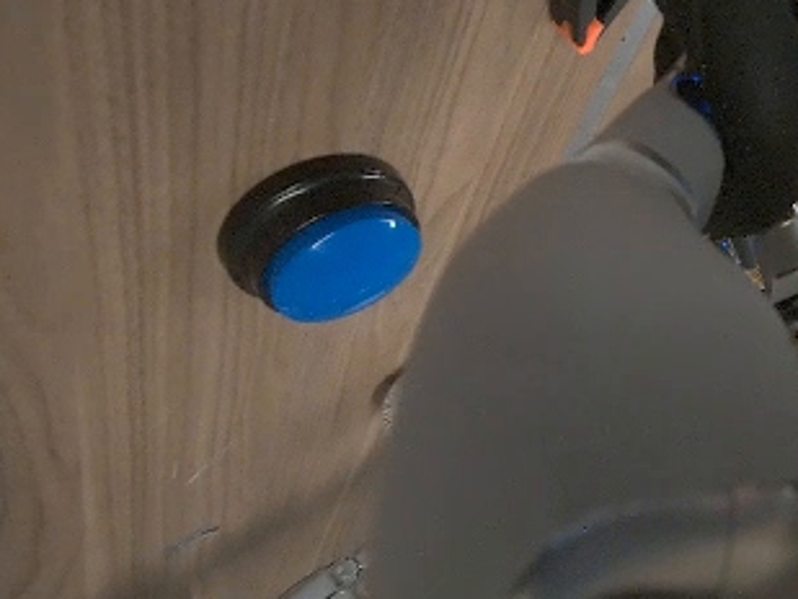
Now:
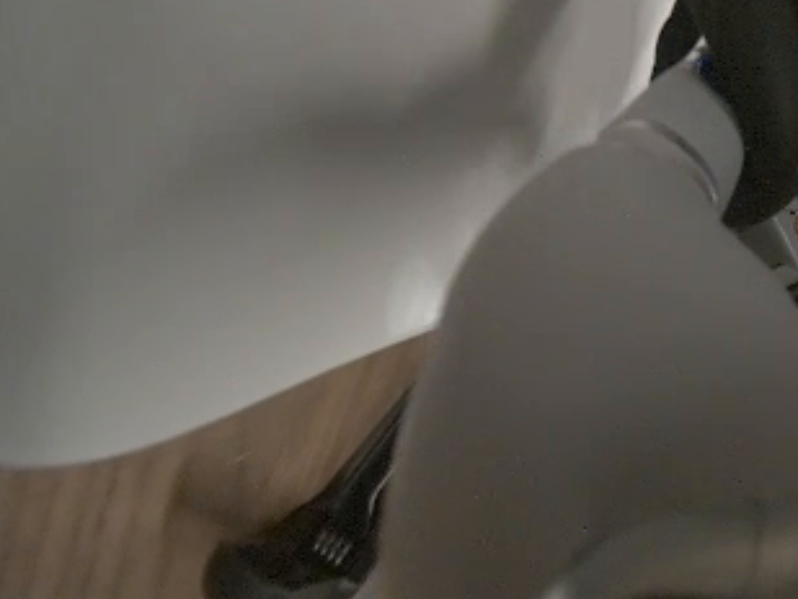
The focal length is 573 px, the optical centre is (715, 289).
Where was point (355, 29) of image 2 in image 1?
out of view
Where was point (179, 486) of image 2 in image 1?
out of view
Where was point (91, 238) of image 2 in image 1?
out of view
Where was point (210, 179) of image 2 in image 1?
out of view
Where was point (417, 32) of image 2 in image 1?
out of view
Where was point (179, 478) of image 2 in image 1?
out of view
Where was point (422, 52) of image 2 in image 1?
out of view
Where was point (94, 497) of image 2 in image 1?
out of view
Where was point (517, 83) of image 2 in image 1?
out of view
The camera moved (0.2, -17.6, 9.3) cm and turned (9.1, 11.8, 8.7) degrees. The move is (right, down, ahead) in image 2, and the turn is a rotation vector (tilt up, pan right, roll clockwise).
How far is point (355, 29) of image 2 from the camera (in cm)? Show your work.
In image 1: out of view, so can't triangulate
Depth: about 9.1 cm
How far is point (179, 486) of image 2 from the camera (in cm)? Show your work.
In image 1: out of view, so can't triangulate
Depth: about 13.4 cm
